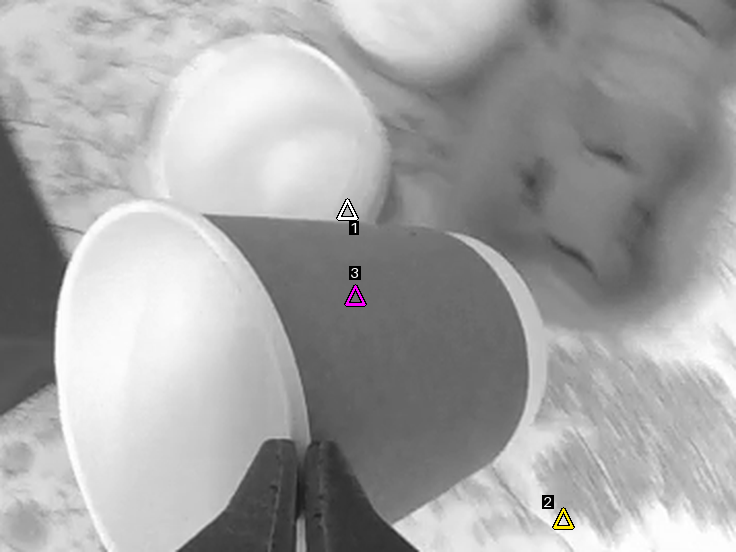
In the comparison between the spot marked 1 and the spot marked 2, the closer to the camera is the spot marked 1.
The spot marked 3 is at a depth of 16.6 centimeters.
